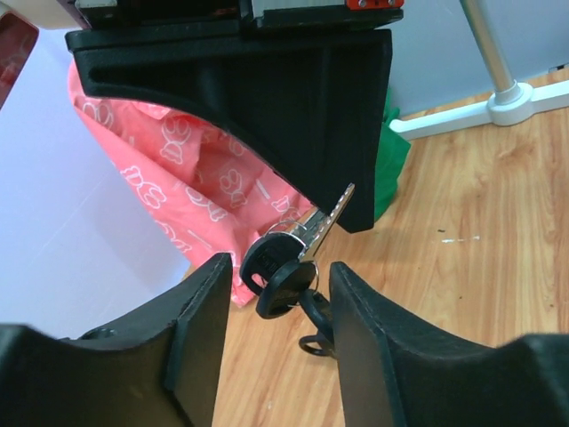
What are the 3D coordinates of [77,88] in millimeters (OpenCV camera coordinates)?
(-254, -153, 468)

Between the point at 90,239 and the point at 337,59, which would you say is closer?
the point at 337,59

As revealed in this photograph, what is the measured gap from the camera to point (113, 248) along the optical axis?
0.71 metres

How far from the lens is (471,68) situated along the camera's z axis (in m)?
0.65

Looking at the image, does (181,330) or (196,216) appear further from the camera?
(196,216)

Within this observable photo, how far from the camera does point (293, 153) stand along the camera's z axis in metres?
0.14

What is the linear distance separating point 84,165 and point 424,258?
0.60m

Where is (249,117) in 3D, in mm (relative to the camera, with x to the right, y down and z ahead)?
(-12, -33, 134)

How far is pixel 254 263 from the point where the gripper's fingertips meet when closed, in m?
0.01

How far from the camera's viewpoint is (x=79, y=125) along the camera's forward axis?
69.8cm

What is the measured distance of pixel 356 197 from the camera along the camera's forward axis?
16.1cm

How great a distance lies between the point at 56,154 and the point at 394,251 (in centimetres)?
58.5

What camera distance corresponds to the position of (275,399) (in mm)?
450

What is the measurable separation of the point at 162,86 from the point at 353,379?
10.0 centimetres

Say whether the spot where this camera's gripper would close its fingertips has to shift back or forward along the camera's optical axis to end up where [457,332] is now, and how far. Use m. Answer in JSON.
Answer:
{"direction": "forward", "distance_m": 0.228}

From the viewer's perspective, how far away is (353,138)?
0.15 meters

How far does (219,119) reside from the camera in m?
0.13

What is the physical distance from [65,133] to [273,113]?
675 mm

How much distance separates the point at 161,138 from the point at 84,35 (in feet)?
1.42

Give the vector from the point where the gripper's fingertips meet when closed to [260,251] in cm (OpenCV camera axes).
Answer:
(-0.8, -0.4, 1.0)

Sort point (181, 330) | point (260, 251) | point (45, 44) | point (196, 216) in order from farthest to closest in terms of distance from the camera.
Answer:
point (45, 44) > point (196, 216) > point (260, 251) > point (181, 330)

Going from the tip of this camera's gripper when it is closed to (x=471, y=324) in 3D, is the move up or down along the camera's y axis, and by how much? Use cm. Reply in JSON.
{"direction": "down", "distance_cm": 8.9}

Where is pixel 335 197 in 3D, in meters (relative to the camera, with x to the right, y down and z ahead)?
(0.021, -0.006, 0.157)

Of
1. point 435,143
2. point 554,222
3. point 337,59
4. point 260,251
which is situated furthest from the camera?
point 435,143

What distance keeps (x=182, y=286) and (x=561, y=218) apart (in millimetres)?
425

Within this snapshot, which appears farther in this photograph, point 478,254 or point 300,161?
point 478,254

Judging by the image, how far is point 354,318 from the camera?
0.09 metres
